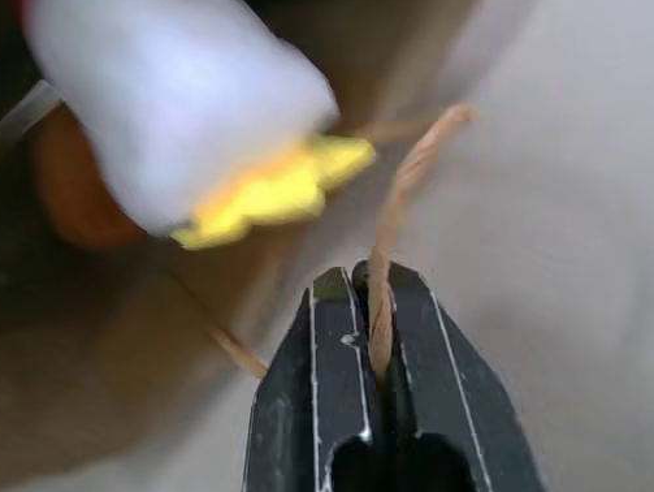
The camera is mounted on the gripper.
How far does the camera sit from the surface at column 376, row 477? 6.1cm
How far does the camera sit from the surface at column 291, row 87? 12.0cm
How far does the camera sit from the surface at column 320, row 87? 12.3cm
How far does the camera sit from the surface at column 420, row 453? 6.1cm
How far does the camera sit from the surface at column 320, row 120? 12.6cm
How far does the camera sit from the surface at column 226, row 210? 12.1cm
